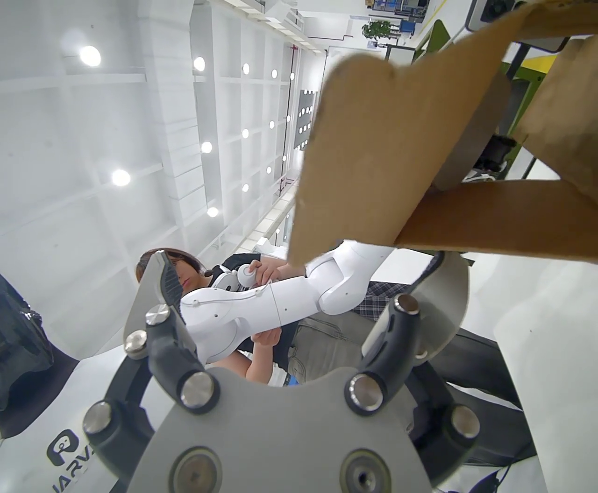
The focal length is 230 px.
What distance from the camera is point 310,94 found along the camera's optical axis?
6.192 meters

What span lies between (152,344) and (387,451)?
7.1 centimetres

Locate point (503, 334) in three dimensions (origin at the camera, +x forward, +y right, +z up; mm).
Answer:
(332, 349, -161)

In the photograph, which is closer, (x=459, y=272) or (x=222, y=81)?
(x=459, y=272)

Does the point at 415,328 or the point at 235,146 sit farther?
the point at 235,146

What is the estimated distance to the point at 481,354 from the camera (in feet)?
1.978

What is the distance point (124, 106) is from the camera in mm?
3480

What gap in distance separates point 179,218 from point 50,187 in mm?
1960

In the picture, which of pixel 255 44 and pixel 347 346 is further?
pixel 255 44

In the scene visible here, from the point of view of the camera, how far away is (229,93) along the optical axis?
15.240ft

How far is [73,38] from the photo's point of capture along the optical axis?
2.645 m

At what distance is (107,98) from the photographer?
3259 millimetres

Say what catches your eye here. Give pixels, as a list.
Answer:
- carton (374, 154)

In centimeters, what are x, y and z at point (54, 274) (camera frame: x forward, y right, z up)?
(320.5, -365.5, -59.8)

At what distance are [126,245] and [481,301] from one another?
4.959m

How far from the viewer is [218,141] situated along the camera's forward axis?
459.0 cm

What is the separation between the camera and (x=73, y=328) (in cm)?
346.4

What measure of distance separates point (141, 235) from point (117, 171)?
1.232 meters
